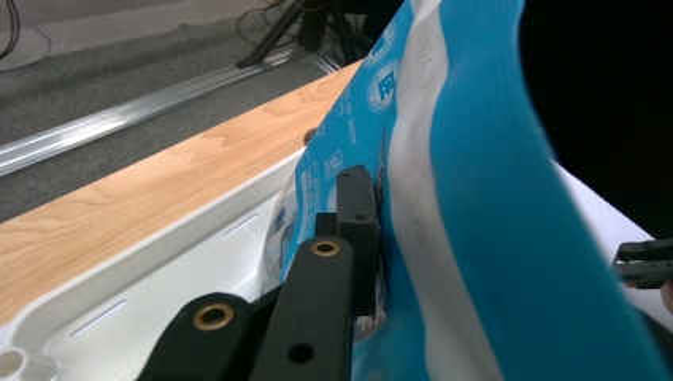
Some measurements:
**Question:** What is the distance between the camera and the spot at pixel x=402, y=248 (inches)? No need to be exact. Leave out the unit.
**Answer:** 3

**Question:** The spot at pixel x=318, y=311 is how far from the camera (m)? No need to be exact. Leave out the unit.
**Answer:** 0.06

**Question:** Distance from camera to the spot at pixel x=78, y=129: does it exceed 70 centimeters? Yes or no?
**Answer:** yes

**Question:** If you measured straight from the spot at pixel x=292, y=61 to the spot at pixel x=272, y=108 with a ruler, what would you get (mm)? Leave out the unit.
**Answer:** 1191

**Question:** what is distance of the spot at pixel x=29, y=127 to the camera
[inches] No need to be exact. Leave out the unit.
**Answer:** 39

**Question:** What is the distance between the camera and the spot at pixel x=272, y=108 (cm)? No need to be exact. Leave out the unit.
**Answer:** 41

